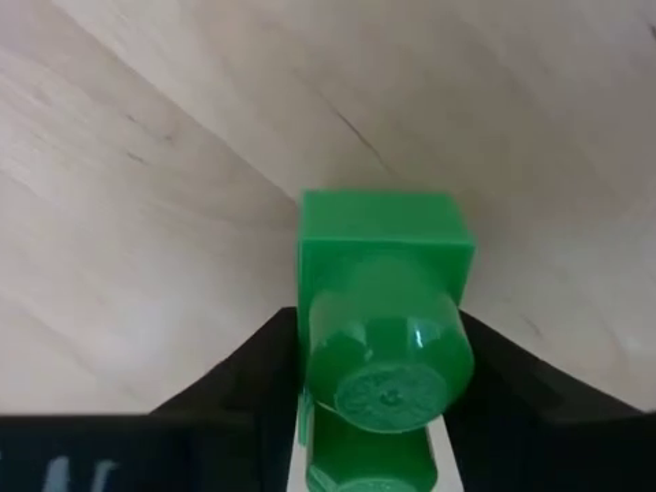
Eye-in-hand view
quick q: the spot at pixel (397, 305) farther from cam than the spot at pixel (146, 369)? Return JSON.
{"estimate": false}
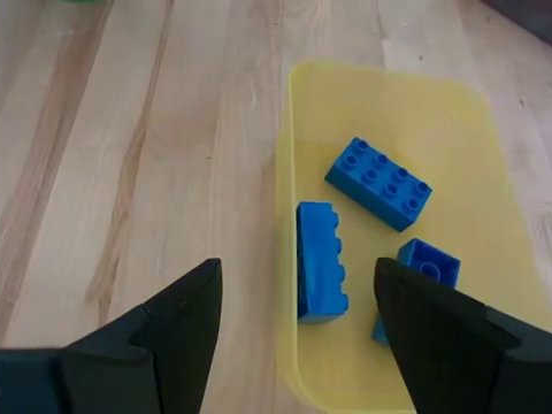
quick q: the spot at pixel (542, 290) farther from cam than the spot at pixel (542, 115)? Return JSON.
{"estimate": false}
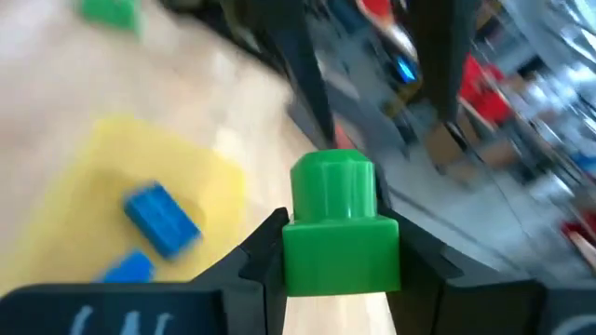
quick q: the spot at pixel (84, 249) farther from cam than the spot at pixel (521, 162)? Return JSON.
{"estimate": false}
